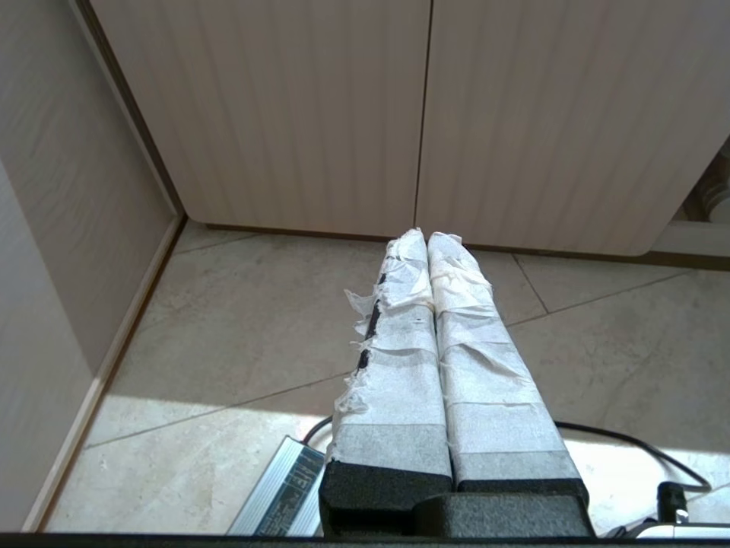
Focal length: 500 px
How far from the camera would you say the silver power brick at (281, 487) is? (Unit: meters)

0.66

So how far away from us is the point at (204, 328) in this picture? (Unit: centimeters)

88

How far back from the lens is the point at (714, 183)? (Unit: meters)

0.85

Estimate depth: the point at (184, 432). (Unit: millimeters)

770

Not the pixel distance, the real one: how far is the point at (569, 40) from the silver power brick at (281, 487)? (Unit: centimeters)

68

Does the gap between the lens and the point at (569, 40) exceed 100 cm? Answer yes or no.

No

